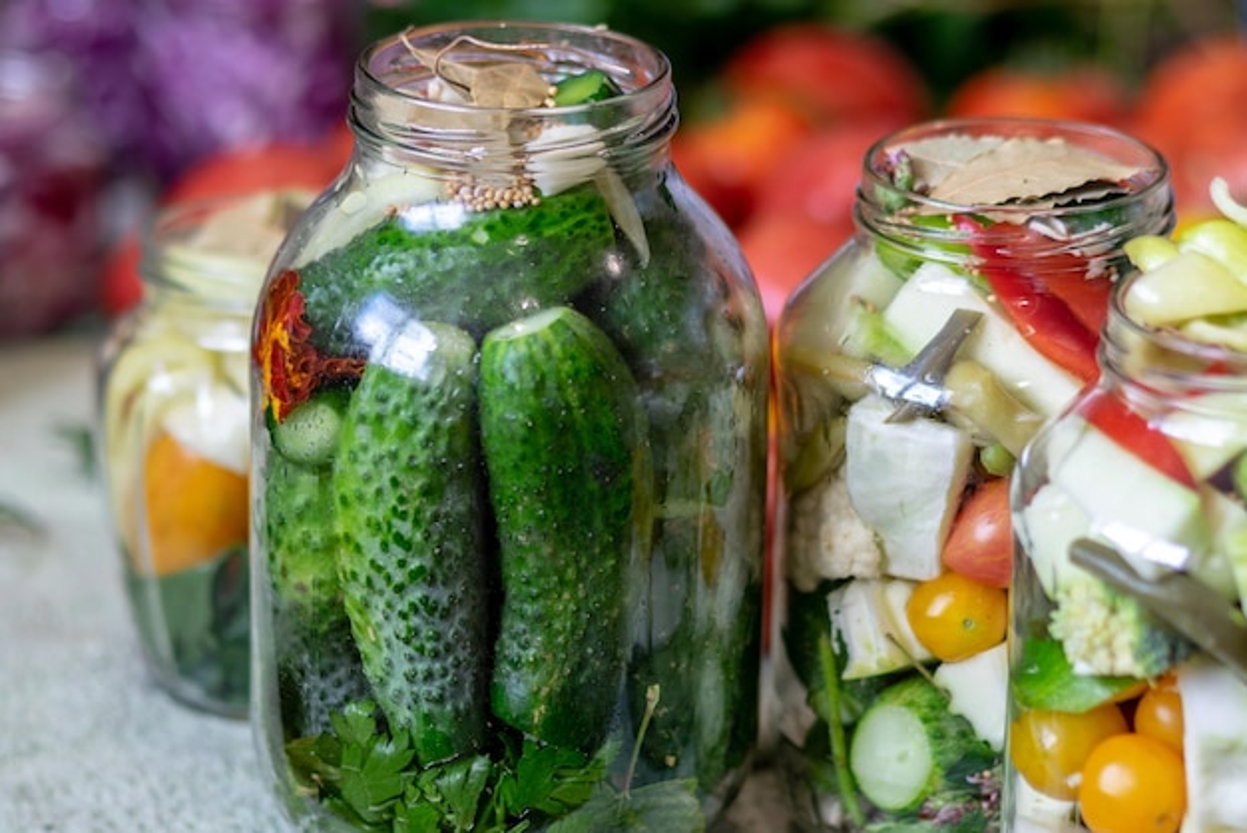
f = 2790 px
Input: Tell me how wide the green cucumber located at column 560, row 519 is. In cm, please. Leave out the unit.
Output: 3.6
Input: For this image, determine the depth of the red tomato located at column 829, row 72. In cm, please. Leave out the unit.
Output: 116.3
Input: How far does the red tomato located at column 829, row 72 extend at its longest? In cm, please. Leave out the unit.
Output: 8.4
Input: What is the true length of the green cucumber located at column 560, row 519, not its size in pixels? In cm, please. Leave out the unit.
Output: 10.3
